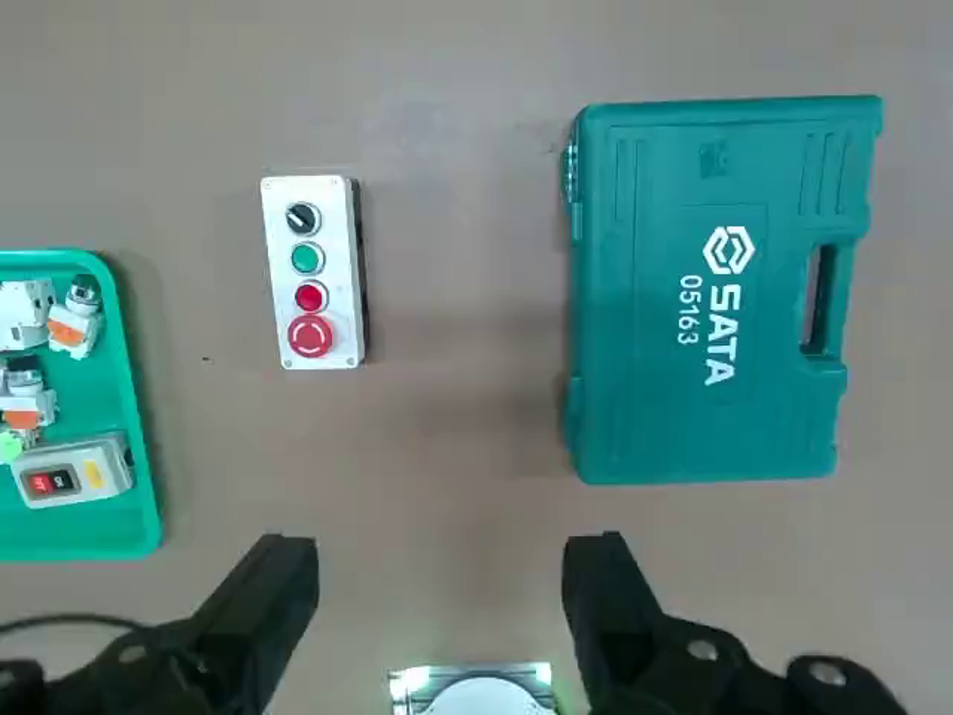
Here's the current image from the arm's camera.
Question: Tell me if the red emergency stop button at (310, 337) is wider than 0.02 m.
A: Yes
B: No
Answer: A

Question: If I drew a straight line from the box at (310, 271) to the red emergency stop button at (310, 337), how long would it be?
A: 0.04 m
B: 0.06 m
Answer: B

